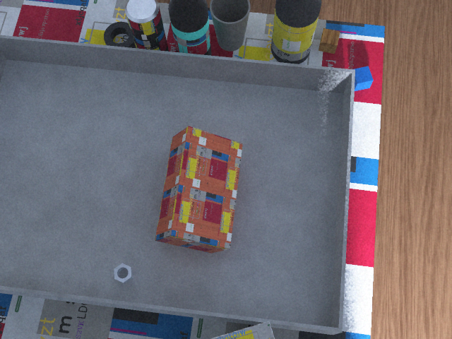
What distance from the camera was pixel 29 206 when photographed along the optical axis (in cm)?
86.8

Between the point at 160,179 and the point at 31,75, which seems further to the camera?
the point at 31,75

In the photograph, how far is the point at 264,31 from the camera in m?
0.972

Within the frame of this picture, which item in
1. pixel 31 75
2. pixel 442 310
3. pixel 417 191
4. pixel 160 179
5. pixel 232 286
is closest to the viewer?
pixel 232 286

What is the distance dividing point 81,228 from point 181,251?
16.3cm

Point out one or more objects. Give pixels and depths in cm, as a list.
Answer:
- block (329, 41): 92.9 cm

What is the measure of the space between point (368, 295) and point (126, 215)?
39.0 cm

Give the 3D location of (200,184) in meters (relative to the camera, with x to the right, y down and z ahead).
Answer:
(-0.036, 0.022, 0.790)

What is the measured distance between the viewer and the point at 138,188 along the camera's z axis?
34.44 inches

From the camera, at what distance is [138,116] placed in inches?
36.10

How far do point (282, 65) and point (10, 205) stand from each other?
19.15 inches

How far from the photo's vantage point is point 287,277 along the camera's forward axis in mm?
823

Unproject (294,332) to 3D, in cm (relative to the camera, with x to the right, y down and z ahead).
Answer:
(10.1, 23.9, 80.0)

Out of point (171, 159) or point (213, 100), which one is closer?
point (171, 159)

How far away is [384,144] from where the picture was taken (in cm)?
157.3

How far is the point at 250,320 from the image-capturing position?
0.736 m

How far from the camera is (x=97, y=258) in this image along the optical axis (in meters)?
0.838

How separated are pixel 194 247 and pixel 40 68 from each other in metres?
0.427
